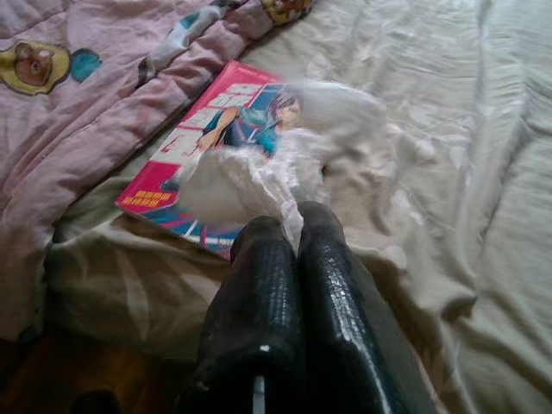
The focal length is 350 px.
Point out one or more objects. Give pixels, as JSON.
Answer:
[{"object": "clear plastic wrapper", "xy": [259, 164]}]

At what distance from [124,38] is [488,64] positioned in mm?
431

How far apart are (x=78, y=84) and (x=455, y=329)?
16.38 inches

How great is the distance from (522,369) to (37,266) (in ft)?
1.314

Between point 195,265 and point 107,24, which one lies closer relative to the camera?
point 195,265

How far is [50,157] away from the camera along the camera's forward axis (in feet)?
0.993

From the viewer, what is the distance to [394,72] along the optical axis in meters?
0.403

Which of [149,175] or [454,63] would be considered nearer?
[149,175]

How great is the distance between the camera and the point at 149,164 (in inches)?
12.59

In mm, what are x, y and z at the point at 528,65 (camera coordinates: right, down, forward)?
(312, -172, 420)

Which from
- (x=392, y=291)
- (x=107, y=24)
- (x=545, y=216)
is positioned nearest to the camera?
(x=392, y=291)

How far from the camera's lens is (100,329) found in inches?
13.48

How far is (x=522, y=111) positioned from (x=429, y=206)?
185mm

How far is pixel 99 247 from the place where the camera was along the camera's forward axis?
30.3cm

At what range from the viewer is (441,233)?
0.986 ft

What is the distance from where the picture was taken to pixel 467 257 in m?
0.292

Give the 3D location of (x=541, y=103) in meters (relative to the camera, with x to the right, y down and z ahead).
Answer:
(0.304, -0.116, 0.390)

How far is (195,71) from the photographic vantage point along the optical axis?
1.202 ft
